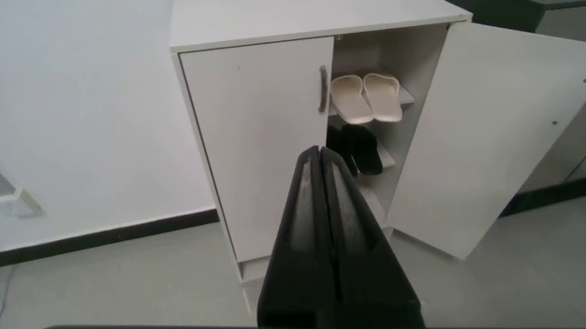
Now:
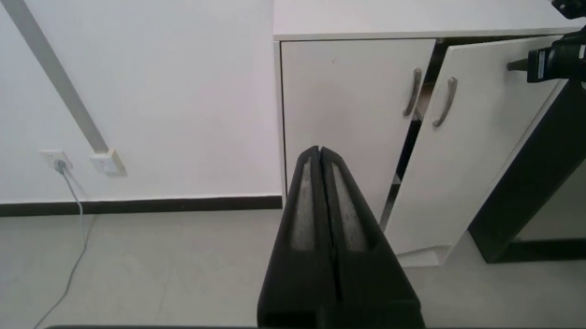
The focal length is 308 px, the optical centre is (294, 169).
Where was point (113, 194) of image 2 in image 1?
[32, 238]
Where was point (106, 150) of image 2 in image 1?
[12, 191]
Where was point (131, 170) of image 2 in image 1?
[49, 208]
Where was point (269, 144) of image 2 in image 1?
[200, 157]
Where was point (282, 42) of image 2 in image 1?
[180, 54]
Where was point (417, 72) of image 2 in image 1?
[323, 69]
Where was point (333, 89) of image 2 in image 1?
[244, 95]
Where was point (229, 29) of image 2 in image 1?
[133, 44]
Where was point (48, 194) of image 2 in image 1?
out of view
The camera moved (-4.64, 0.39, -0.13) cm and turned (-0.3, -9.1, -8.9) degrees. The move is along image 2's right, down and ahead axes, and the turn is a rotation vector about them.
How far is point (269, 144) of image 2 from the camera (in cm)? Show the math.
In image 1: (200, 157)
Lens distortion: small
With the camera's turn undone = (200, 157) rotated by (0.3, 9.1, 8.9) degrees = (254, 146)
Disparity in x = 254 - 269 = -15 px
Pixels from centre = 254 - 294 = -40 px
Depth = (focal length · move right - pixels from centre · move ahead) / disparity = (308 · (-4.64) - (-40) · (-0.13)) / (-15) = (-1429.12 - 5.2) / (-15) = -1434.32 / (-15) = 95.6 cm
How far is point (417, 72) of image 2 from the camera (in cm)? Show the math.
In image 1: (323, 69)
Lens distortion: small
With the camera's turn undone = (323, 69) rotated by (0.3, 9.1, 8.9) degrees = (389, 74)
Disparity in x = 389 - 417 = -28 px
Pixels from centre = 389 - 294 = 95 px
Depth = (focal length · move right - pixels from centre · move ahead) / disparity = (308 · (-4.64) - 95 · (-0.13)) / (-28) = (-1429.12 - (-12.35)) / (-28) = -1416.77 / (-28) = 50.6 cm
